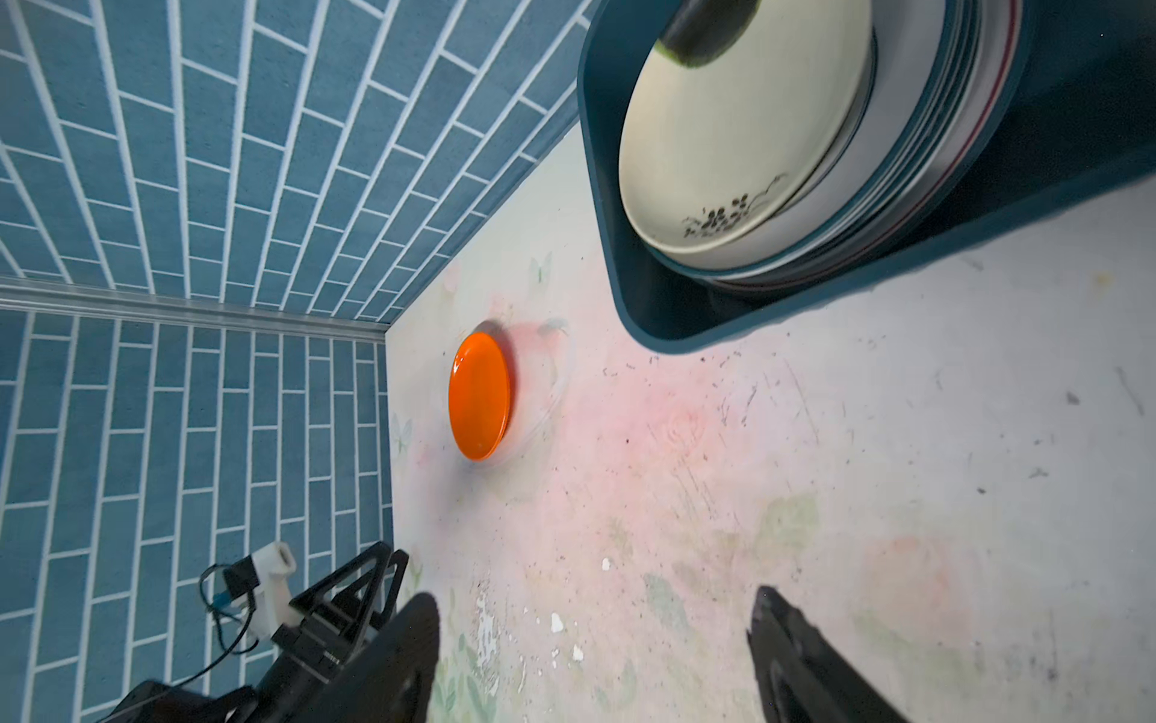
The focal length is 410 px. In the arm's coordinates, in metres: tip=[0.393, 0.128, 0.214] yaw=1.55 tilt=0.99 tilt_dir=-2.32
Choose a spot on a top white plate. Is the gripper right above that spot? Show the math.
Top white plate: at (740, 101)
Where the gripper would land: (851, 506)
Error right in the image ≈ -0.025 m
Error up in the image ≈ 0.218 m
Image right, in the arm's axes = (cos(yaw), sin(yaw)) = (cos(1.55), sin(1.55)) = (0.021, 1.000)
Image up, in the arm's axes = (-sin(yaw), cos(yaw)) = (-1.000, 0.021)
Move = error right × image right + error up × image up = -0.025 × (0.021, 1.000) + 0.218 × (-1.000, 0.021) = (-0.219, -0.020) m
Goal = tip + move = (0.393, 0.128) + (-0.219, -0.020) = (0.174, 0.108) m
Length of the move = √((-0.219)² + (-0.020)²) = 0.220 m
Lined up (within 0.02 m)? 0.220 ≥ 0.02, so no
